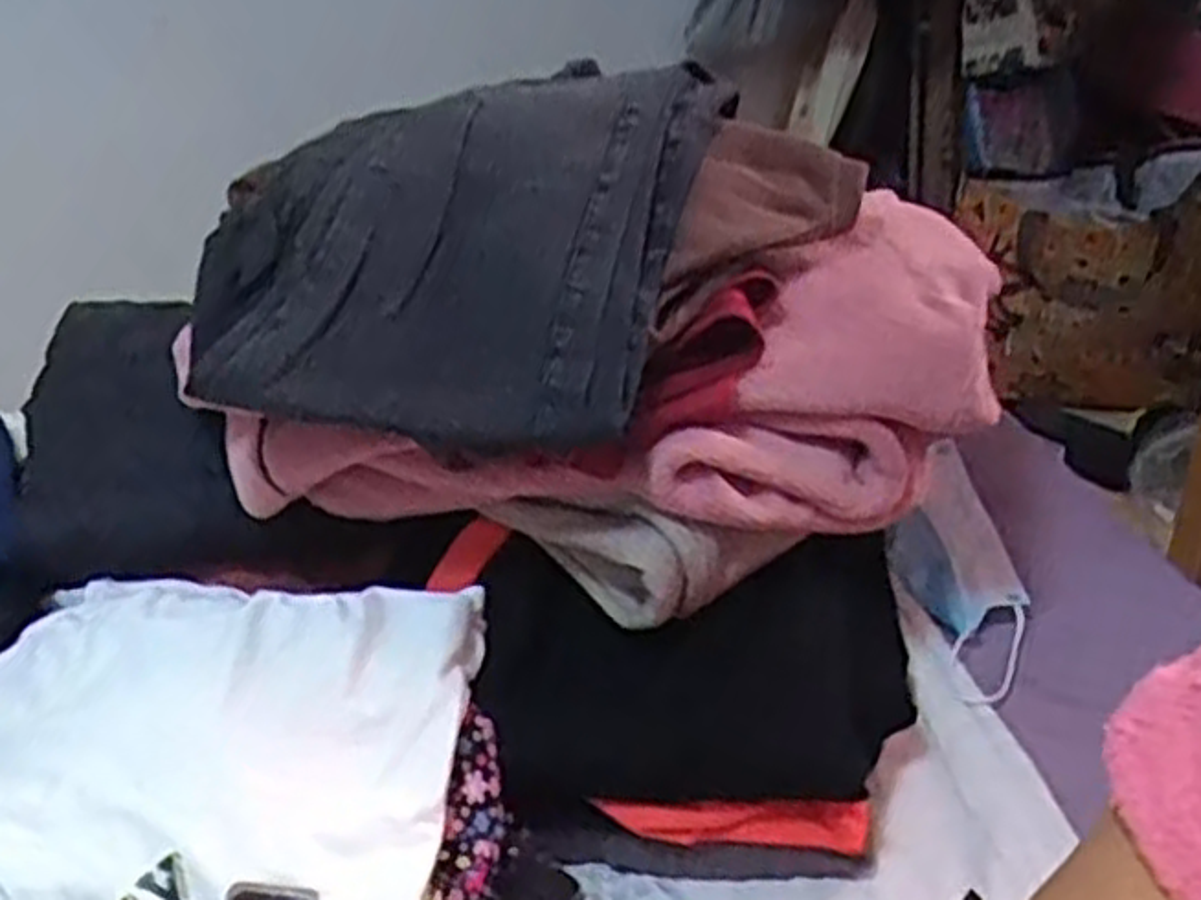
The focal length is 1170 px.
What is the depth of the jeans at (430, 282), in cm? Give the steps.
Opposite edges: (188, 391), (735, 96)
True size ~ 38.2 cm
Size in pixels = sqrt((735 - 188)**2 + (391 - 96)**2) = 621 px
Distance = focal length * true size / size in pixels = 1170 * 38.2 / 621 = 72.0 cm
